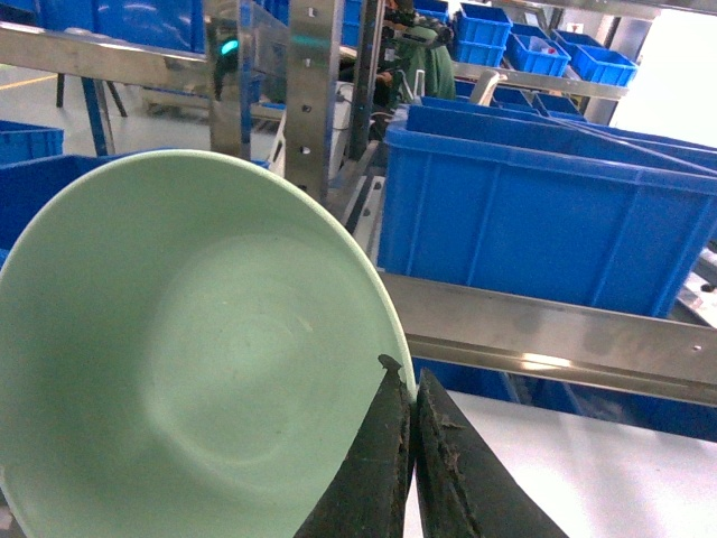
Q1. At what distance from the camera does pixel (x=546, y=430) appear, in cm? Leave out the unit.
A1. 57.7

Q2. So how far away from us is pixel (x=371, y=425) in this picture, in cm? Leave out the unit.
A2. 7.8

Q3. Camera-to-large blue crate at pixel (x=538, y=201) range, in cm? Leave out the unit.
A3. 44.7

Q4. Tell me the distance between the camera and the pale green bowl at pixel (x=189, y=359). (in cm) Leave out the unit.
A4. 15.4

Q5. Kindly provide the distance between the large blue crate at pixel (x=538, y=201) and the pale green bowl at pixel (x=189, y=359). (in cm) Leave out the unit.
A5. 38.6

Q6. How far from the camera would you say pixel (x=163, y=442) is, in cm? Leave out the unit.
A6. 15.2

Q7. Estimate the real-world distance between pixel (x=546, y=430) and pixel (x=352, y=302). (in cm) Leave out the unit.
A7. 53.7

